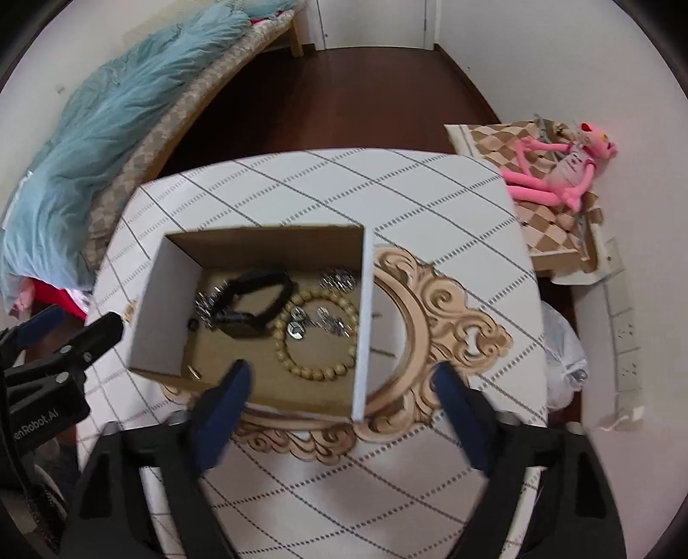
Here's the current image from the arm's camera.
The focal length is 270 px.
**Which is further off, the surface at column 256, row 462 or the surface at column 492, row 424?**
My answer is the surface at column 256, row 462.

**I'd like the distance from the camera to the surface at column 279, row 363. (Unit: mm)**
Close to 211mm.

**Which is nearest the camera out of the surface at column 421, row 147 and the surface at column 353, row 428?**
Closer: the surface at column 353, row 428

**Report the depth value at the surface at column 284, row 417. (Unit: mm)**
I'd estimate 196mm.

**How far does the surface at column 226, row 90 lie from the point of view of this shot in mm?**
1300mm or so.

